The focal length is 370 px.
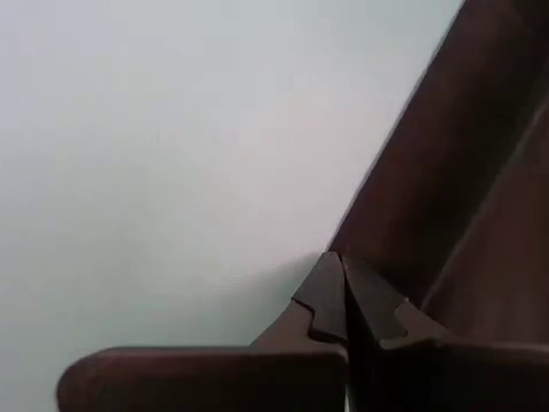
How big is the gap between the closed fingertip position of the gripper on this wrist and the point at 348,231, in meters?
0.015

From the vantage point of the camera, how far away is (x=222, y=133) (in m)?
0.106

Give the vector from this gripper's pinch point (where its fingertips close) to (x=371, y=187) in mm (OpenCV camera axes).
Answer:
(14, -25, 13)

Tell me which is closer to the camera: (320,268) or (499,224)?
(320,268)

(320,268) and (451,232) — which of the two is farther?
(451,232)

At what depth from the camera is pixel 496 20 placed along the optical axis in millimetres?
138

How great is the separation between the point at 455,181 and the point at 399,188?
0.96 inches

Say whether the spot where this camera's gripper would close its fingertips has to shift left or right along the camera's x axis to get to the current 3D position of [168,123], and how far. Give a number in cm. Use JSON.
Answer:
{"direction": "left", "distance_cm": 4.6}

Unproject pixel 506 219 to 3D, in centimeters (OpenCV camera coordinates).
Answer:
(8.8, 0.5, 13.5)

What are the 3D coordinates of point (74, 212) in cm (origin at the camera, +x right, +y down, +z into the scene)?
(-4.9, 0.2, 9.4)

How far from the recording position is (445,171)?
0.130 m

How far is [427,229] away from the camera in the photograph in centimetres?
12.7

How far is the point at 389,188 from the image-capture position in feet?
0.405

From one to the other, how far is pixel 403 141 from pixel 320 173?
1.39 inches

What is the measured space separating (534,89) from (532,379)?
147 millimetres

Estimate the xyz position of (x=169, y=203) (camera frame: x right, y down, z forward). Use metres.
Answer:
(-0.027, -0.001, 0.100)

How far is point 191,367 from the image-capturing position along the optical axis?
0.116ft

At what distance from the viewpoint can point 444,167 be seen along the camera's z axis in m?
0.130

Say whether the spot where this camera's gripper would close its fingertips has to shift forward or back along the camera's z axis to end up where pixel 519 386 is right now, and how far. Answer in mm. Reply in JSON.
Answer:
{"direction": "back", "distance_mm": 74}

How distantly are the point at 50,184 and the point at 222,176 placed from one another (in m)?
0.042

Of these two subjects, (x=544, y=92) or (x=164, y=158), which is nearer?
(x=164, y=158)

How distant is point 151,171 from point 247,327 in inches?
1.93

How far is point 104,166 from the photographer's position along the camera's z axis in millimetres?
98

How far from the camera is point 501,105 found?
13.7 centimetres
